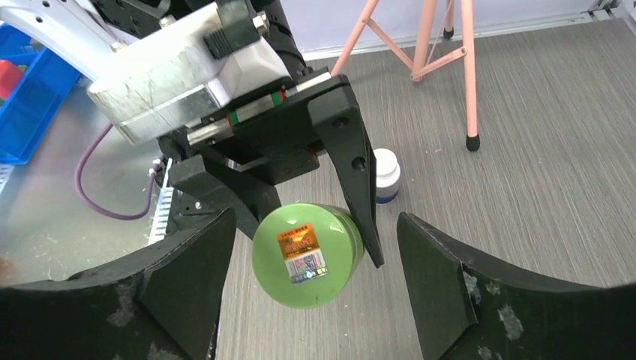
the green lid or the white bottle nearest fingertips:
the green lid
